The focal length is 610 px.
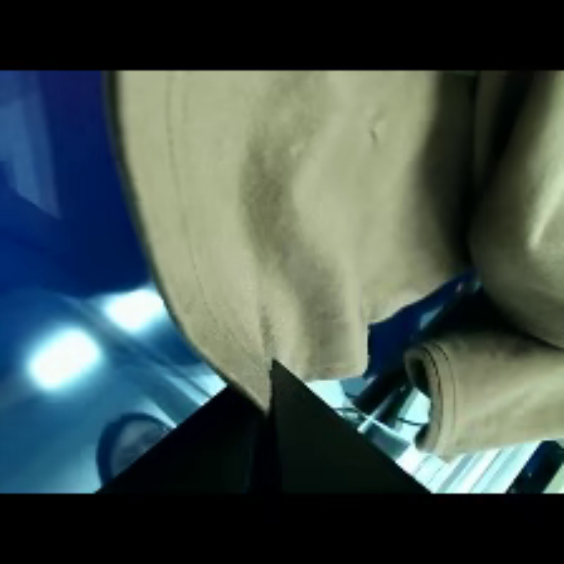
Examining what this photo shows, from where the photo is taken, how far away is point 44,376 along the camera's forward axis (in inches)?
5.48

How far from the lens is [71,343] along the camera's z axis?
5.53 inches

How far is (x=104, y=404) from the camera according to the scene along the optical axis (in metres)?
0.155

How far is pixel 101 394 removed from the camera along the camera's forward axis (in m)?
0.153
